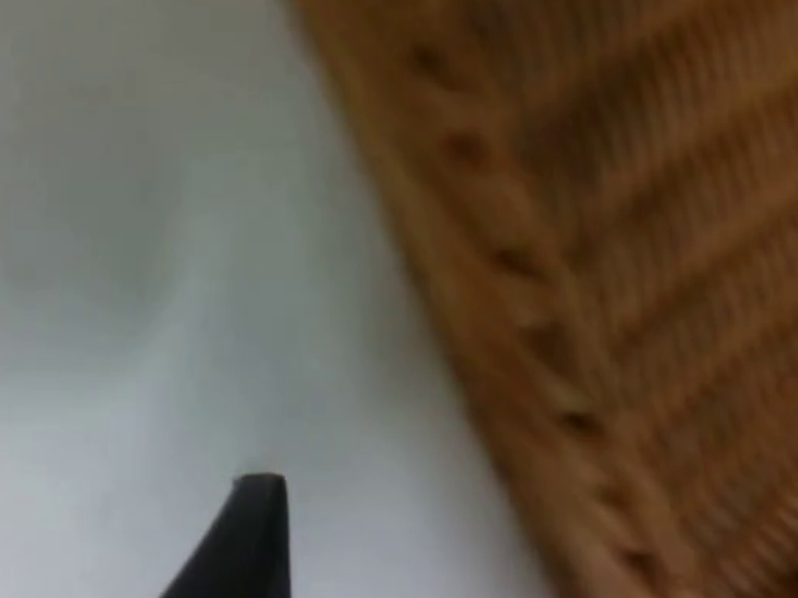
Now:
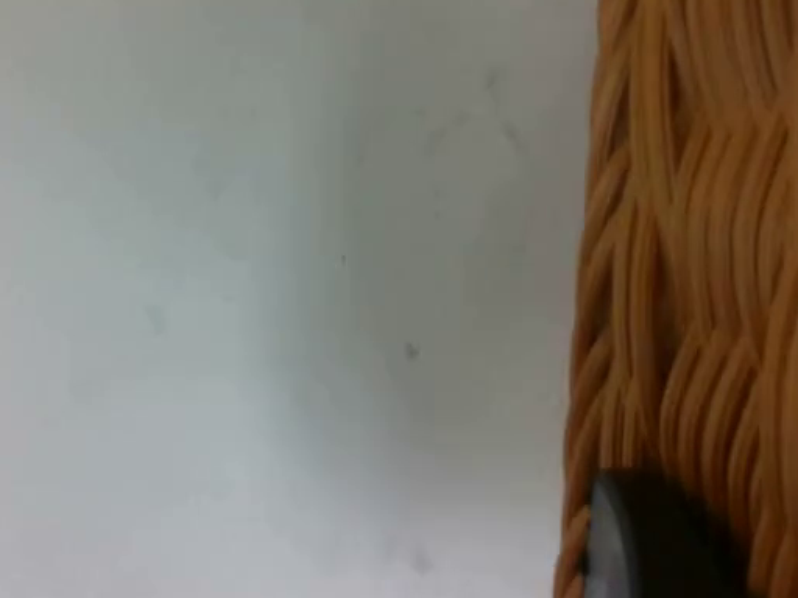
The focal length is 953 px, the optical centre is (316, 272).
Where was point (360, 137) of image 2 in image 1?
[242, 160]
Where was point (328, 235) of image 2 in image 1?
[170, 289]
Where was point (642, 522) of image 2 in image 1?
on the gripper
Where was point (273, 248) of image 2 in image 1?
[88, 295]
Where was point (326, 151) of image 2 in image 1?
[193, 169]
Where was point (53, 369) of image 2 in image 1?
out of view
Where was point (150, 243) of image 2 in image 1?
out of view
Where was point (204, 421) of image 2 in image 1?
out of view
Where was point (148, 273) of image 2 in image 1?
out of view
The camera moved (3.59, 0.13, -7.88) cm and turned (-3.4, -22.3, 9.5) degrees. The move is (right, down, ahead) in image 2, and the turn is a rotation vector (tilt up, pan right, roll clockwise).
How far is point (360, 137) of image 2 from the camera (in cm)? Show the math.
Same point in image 1: (242, 160)
Lens distortion: small
Corrected for the turn = (242, 160) rotated by (3.4, 22.3, -9.5) degrees = (598, 78)
Parallax in x = 598 - 360 = 238 px
Pixels from centre = 598 - 316 = 282 px
Depth = (focal length * move right - pixels from centre * move ahead) / parallax = (953 * 3.59 - 282 * (-7.88)) / 238 = (3421.27 - (-2222.16)) / 238 = 5643.43 / 238 = 23.7 cm
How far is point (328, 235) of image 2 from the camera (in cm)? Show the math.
Same point in image 1: (170, 289)
Lens distortion: small
Corrected for the turn = (170, 289) rotated by (3.4, 22.3, -9.5) degrees = (545, 225)
Parallax in x = 545 - 328 = 217 px
Pixels from centre = 545 - 316 = 229 px
Depth = (focal length * move right - pixels from centre * move ahead) / parallax = (953 * 3.59 - 229 * (-7.88)) / 217 = (3421.27 - (-1804.52)) / 217 = 5225.79 / 217 = 24.1 cm
